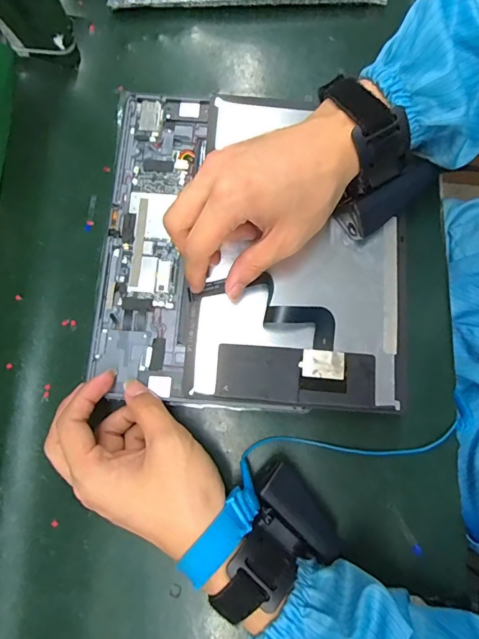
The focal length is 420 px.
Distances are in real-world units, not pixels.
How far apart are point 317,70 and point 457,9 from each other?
16.7cm

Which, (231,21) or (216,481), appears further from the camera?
(231,21)

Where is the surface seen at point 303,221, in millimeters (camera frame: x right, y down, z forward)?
(42, -65, 278)

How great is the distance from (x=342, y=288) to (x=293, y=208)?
82 millimetres

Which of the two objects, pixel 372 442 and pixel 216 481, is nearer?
pixel 216 481

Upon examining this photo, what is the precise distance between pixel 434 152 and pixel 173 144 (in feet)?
0.673

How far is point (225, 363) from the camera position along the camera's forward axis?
308 mm

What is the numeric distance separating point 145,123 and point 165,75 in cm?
7.8

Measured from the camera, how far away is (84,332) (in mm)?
350

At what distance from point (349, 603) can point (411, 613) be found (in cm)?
4.3

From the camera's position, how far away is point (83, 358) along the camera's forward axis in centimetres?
34.7

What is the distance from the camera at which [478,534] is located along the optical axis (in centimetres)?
46.5

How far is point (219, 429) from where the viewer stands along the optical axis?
0.336m

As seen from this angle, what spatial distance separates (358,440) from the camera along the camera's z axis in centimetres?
33.1

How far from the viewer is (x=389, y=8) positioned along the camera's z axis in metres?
0.415

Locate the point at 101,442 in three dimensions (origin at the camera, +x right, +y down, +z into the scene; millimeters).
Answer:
(-101, 90, 307)

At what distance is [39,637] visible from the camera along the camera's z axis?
12.31 inches

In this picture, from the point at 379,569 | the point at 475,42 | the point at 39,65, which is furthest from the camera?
the point at 39,65

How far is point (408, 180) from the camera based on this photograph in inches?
12.07

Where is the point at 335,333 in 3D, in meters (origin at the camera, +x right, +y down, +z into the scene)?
(0.072, 0.011, 0.314)

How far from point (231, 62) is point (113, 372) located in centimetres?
31.4

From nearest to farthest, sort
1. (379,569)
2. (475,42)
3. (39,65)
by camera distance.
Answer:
(475,42)
(379,569)
(39,65)

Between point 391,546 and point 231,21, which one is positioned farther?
point 231,21
